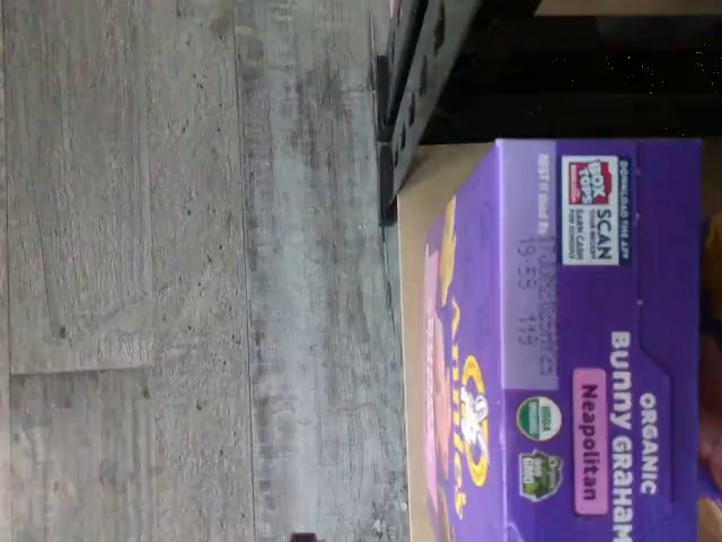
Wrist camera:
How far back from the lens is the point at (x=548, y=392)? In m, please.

0.152 m.

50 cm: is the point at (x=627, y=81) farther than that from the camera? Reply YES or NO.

NO.

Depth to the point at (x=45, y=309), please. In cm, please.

41.2 cm.

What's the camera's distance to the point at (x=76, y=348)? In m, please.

0.412 m.

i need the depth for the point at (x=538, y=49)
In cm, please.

29.8 cm.

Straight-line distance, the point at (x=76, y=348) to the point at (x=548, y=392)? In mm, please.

339 mm.

